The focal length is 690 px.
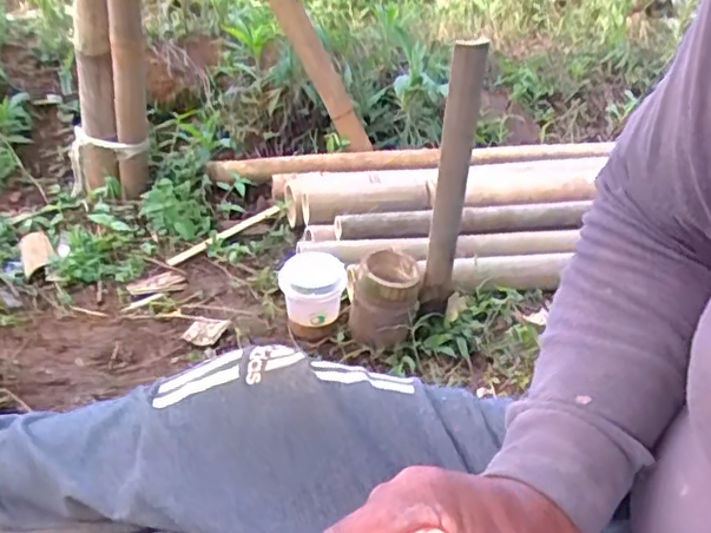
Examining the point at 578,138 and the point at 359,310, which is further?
the point at 578,138

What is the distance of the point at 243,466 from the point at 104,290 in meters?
0.64

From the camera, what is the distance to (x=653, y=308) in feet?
1.20

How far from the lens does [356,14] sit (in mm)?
1897

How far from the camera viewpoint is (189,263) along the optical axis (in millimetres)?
1112

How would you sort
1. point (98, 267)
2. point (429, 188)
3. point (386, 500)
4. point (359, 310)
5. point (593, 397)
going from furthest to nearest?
point (429, 188), point (98, 267), point (359, 310), point (593, 397), point (386, 500)

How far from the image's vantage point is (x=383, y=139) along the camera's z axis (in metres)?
1.40

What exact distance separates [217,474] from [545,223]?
82.0cm

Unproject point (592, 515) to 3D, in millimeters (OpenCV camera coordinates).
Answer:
(105, 111, 314)

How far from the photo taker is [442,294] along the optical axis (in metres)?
0.97

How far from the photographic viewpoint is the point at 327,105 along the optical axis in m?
1.40

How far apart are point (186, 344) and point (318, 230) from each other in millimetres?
287

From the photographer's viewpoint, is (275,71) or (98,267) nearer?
(98,267)

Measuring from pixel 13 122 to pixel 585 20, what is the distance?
4.650ft

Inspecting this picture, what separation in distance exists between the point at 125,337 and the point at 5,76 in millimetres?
730

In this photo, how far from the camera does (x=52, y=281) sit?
1.02m

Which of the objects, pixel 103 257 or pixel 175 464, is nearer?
pixel 175 464

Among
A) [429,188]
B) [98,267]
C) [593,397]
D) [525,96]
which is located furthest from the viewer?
[525,96]

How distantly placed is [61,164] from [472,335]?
86.9 centimetres

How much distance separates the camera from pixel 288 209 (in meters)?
1.16

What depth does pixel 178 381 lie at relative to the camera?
0.58 meters

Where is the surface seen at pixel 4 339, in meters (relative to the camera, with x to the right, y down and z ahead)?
(-0.479, 0.099, 0.916)

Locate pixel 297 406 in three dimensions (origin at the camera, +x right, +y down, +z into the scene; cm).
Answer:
(-4.2, 10.1, 49.9)
